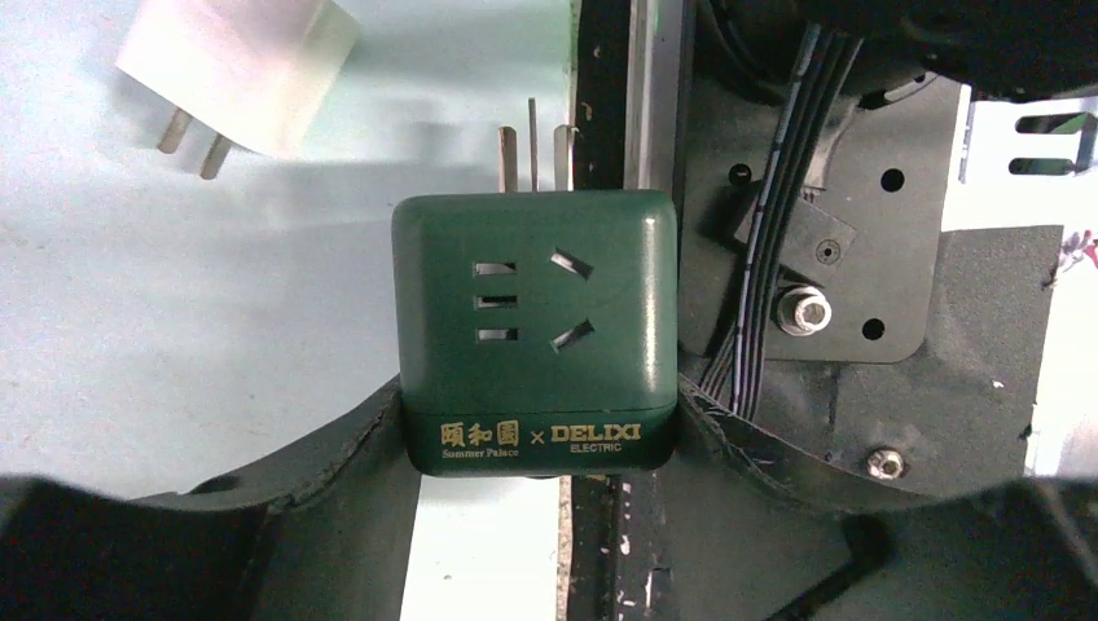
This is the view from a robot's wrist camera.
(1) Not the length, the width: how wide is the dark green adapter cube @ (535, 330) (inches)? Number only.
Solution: 2.1
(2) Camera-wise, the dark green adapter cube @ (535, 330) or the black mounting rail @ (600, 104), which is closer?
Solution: dark green adapter cube
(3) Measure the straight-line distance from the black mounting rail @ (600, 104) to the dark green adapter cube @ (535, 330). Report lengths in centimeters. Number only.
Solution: 8.1
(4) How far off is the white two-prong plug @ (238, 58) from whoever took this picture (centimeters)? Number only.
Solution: 13.2
